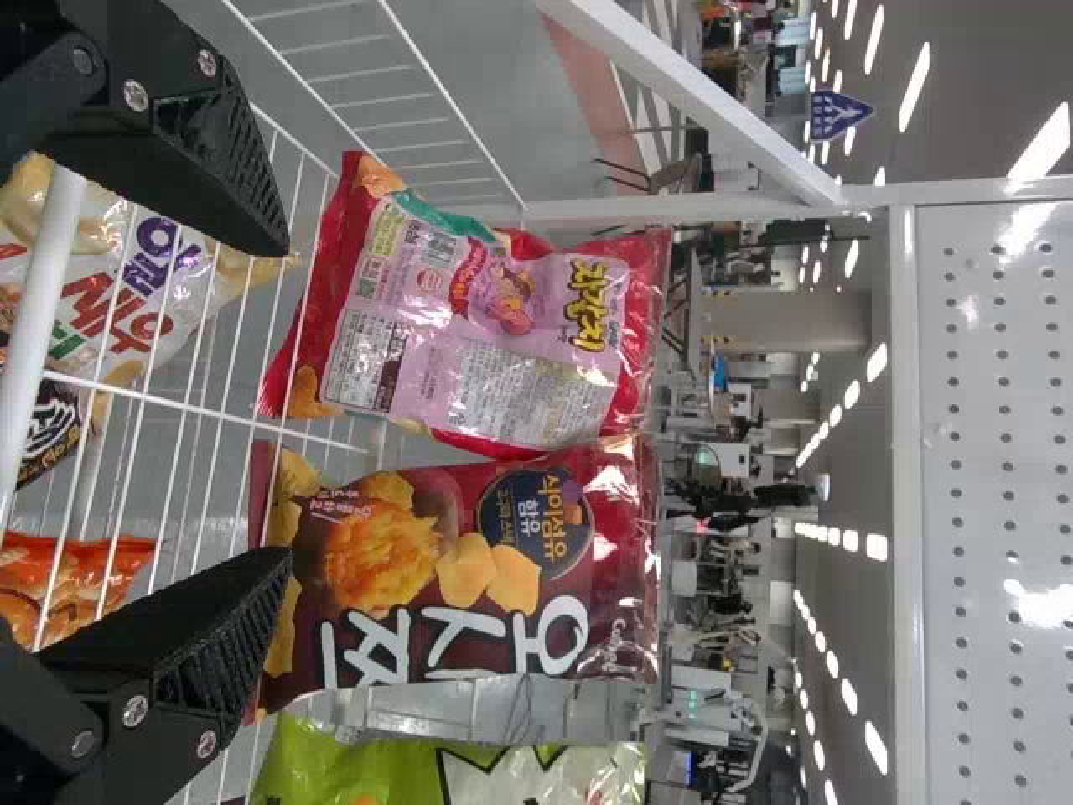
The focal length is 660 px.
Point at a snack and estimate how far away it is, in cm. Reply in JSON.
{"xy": [500, 344], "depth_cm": 40.8}
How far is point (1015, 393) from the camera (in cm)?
36.4
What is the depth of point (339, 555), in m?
0.355
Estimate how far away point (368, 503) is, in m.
0.374
